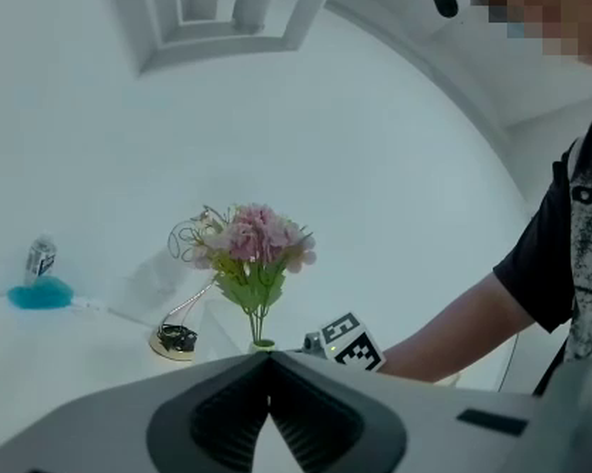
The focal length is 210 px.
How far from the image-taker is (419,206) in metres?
0.998

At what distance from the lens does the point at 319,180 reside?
794 millimetres

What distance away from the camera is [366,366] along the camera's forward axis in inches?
9.65

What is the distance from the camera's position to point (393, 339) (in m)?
0.904

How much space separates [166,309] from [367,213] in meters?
0.824

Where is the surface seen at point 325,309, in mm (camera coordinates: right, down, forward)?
(113, 273, 781)

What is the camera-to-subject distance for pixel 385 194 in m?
0.915

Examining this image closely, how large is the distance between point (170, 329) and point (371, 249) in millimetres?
783

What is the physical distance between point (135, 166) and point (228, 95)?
1.381ft

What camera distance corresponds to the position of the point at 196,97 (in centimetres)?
64.3

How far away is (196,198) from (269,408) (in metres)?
0.650

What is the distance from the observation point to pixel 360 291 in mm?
842

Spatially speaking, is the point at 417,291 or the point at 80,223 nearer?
the point at 80,223

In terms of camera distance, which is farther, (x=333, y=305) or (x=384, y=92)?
(x=384, y=92)

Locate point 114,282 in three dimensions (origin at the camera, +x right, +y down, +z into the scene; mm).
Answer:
(-560, 141, 512)

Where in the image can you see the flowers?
(257, 245)

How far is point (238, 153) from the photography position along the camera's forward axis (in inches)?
27.06

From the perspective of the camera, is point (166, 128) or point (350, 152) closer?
point (166, 128)
